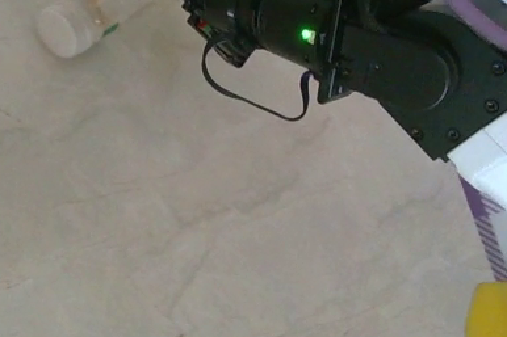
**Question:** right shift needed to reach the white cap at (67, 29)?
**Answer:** No.

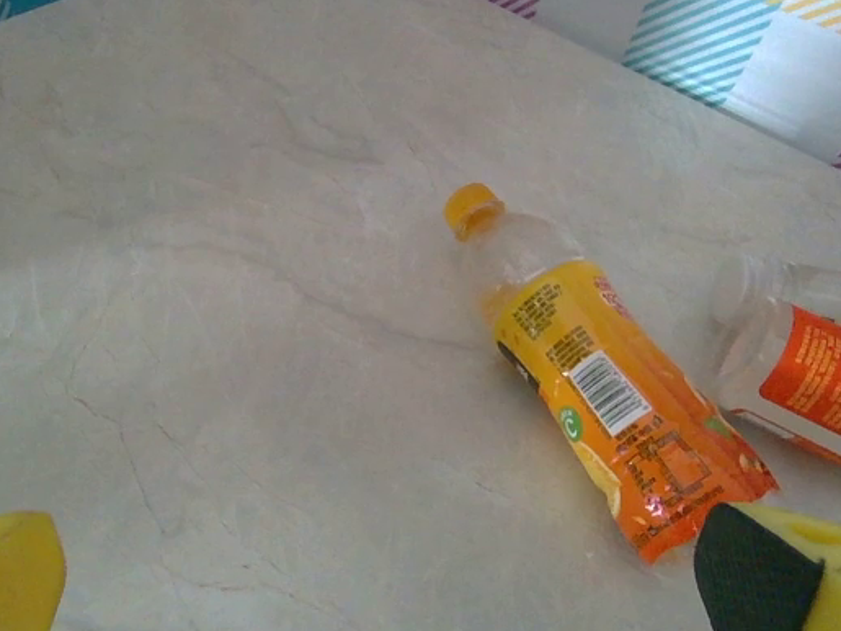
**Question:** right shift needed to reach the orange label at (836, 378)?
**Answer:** Yes.

